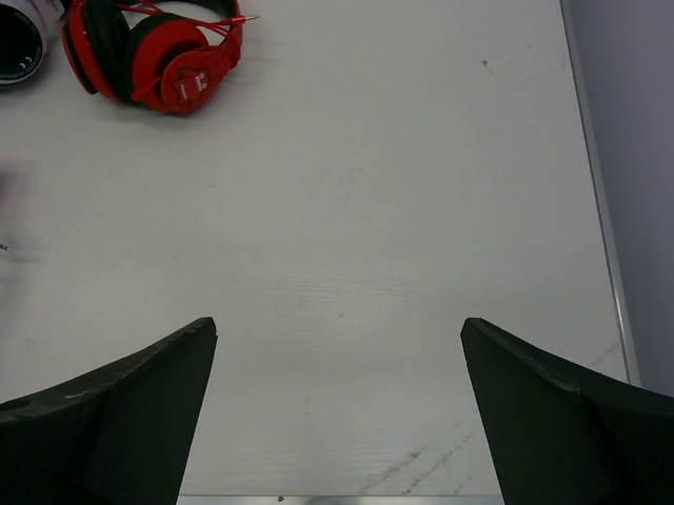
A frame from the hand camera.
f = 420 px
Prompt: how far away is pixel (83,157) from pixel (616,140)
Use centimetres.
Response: 54 cm

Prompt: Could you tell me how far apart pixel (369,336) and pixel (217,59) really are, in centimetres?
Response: 29 cm

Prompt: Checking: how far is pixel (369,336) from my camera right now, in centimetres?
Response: 37 cm

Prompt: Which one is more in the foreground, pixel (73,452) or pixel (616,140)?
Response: pixel (73,452)

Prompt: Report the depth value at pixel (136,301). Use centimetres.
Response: 36 cm

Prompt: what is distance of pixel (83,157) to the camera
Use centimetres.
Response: 40 cm

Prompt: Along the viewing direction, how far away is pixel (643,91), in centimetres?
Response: 40 cm

